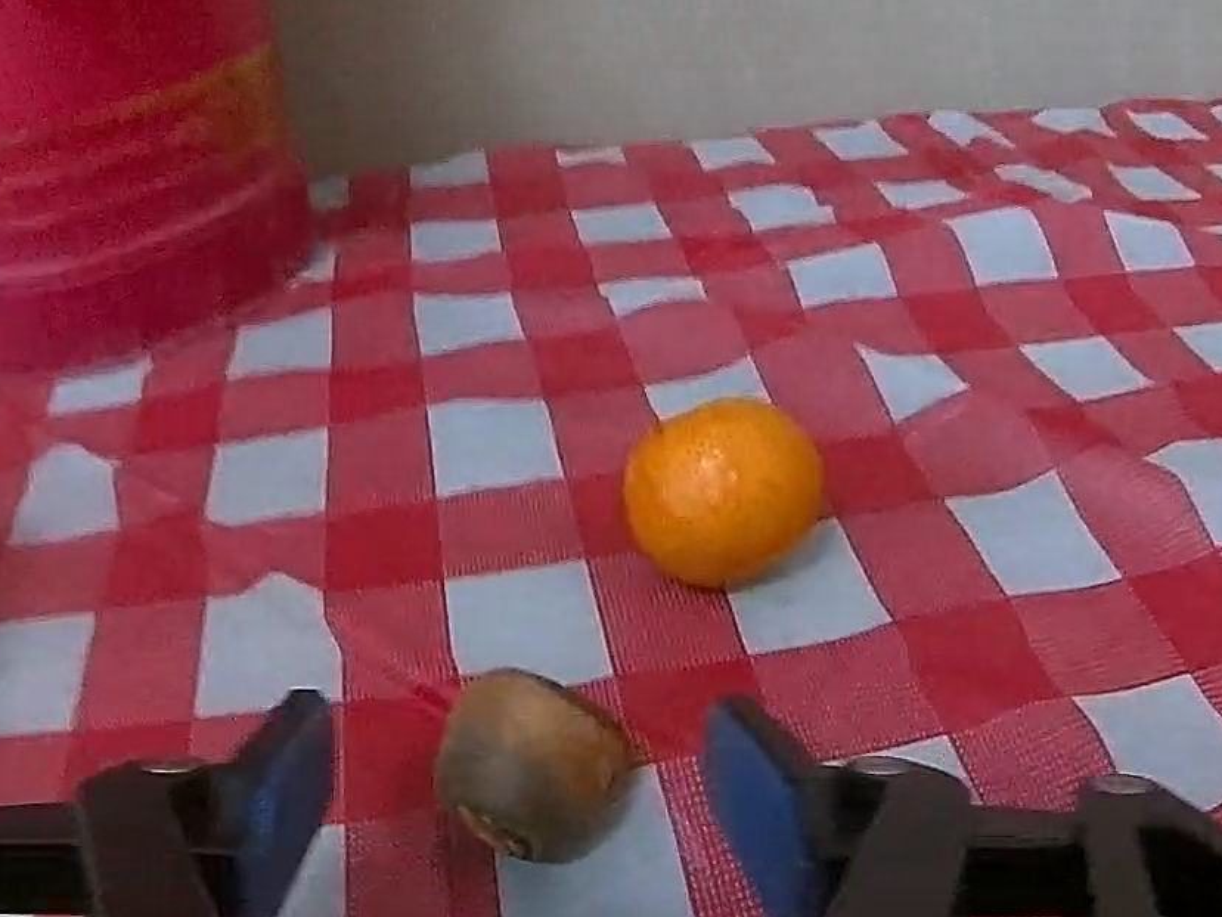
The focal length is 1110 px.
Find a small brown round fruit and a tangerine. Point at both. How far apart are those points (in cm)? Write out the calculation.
Small brown round fruit: pixel (532, 759), depth ≈ 16.0 cm
Tangerine: pixel (720, 486), depth ≈ 20.3 cm
Gap across the image ≈ 5.3 cm
Depth gap = 20.3 − 16.0 = 4.3 cm
Total distance = √(gap across the image² + depth gap²) = √(5.3² + 4.3²) = 6.8 cm
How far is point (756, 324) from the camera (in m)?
0.30
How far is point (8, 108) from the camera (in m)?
0.27
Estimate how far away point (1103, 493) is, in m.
0.23
